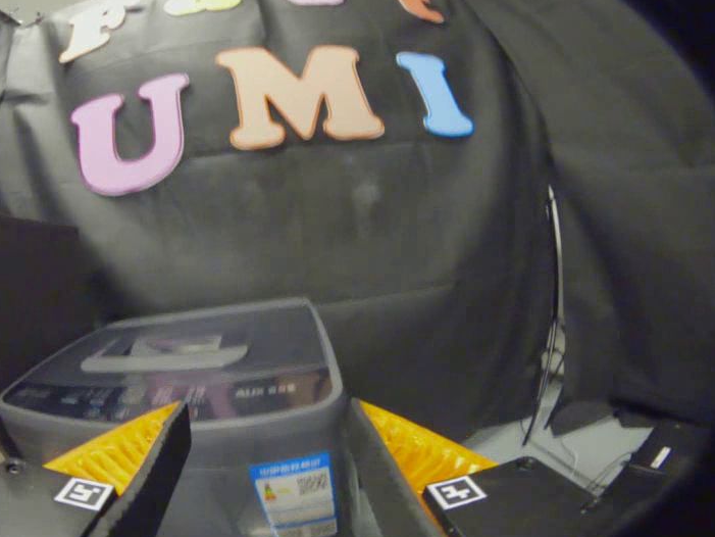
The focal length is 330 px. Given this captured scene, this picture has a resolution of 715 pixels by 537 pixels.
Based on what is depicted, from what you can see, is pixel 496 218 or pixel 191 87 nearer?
pixel 191 87

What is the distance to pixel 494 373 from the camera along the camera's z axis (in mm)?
702

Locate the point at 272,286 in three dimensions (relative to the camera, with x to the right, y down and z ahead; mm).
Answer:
(-142, 35, 552)

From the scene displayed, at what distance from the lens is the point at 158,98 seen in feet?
1.533

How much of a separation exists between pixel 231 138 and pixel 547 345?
903mm

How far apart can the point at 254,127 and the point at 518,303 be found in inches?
27.07

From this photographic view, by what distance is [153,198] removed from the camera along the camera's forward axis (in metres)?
0.485

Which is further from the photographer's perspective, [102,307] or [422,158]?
[422,158]

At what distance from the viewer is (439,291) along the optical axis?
2.109ft

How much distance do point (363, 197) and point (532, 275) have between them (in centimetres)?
45.7

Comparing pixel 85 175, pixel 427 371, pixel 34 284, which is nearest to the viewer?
pixel 34 284

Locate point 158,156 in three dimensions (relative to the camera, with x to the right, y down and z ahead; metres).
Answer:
(-0.334, -0.232, 0.478)

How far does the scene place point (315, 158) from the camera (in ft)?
1.837

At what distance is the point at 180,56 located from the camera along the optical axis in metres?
0.470

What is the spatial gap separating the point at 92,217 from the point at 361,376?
1.999 feet

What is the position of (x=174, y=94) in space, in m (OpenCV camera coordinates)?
(-0.314, -0.383, 0.475)

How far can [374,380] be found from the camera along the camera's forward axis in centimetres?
60.9

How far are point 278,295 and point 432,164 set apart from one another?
41.6 centimetres

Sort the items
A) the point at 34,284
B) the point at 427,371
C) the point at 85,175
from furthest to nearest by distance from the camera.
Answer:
1. the point at 427,371
2. the point at 85,175
3. the point at 34,284

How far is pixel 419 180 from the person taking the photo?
0.623 meters

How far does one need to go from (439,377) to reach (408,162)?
0.491m

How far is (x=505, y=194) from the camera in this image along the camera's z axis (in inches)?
27.43

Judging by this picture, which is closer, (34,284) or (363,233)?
(34,284)
